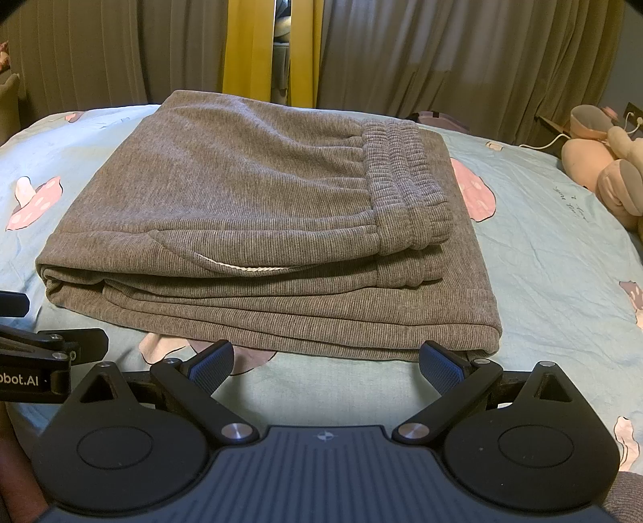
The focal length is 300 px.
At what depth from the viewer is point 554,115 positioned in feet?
3.244

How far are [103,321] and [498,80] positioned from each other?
1.441 meters

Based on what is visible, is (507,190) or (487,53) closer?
(507,190)

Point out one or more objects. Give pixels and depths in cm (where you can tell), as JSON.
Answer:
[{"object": "yellow strip", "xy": [245, 48], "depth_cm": 80.8}, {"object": "pink plush toy", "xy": [603, 173]}, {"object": "elastic waistband", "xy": [406, 185], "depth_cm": 18.6}, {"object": "pants", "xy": [249, 209], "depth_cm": 17.4}]

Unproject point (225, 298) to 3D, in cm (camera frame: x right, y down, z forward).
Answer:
(-5.8, 1.5, 16.8)

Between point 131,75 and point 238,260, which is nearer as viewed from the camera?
point 238,260

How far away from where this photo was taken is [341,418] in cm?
15.3

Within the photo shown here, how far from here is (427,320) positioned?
172 mm

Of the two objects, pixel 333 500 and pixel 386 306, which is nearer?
pixel 333 500

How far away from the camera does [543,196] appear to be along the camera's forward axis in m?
0.360

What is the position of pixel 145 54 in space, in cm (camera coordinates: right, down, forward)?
(-66.4, -79.8, 73.3)

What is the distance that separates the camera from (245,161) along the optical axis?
197 millimetres

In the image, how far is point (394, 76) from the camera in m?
0.926

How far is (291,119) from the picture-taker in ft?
0.779

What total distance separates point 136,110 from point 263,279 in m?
0.551

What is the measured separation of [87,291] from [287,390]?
0.513ft

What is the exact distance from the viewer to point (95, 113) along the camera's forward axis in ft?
1.436

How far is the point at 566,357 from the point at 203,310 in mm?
283
